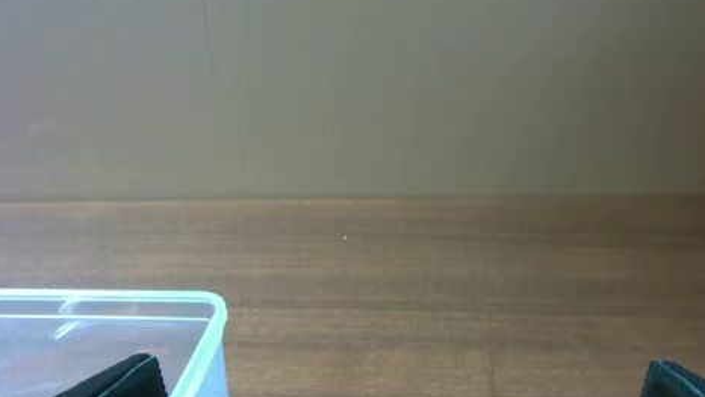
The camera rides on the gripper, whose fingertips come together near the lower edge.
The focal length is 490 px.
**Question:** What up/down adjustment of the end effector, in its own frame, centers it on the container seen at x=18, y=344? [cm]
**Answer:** down 13.2 cm

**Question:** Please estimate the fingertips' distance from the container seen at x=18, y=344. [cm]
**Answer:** ~31.5 cm

